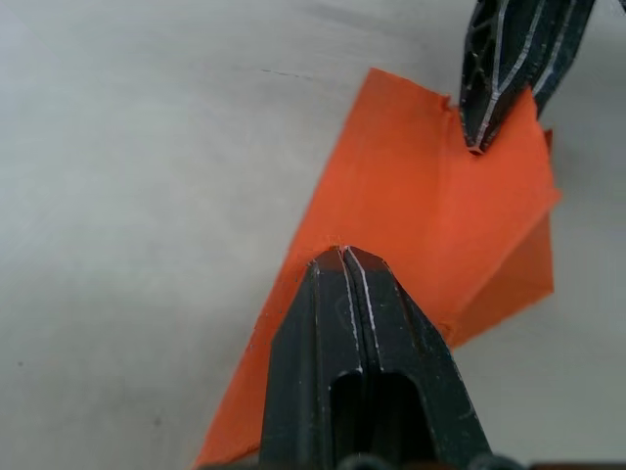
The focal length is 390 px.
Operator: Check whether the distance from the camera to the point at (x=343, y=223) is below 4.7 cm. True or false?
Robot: false
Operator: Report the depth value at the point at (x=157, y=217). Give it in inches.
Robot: 4.1 in
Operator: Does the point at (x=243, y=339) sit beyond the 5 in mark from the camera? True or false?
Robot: false
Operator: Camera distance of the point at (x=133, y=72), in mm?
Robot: 133 mm
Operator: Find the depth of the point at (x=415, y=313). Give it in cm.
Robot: 6.9 cm
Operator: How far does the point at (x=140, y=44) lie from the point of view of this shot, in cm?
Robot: 14.0 cm
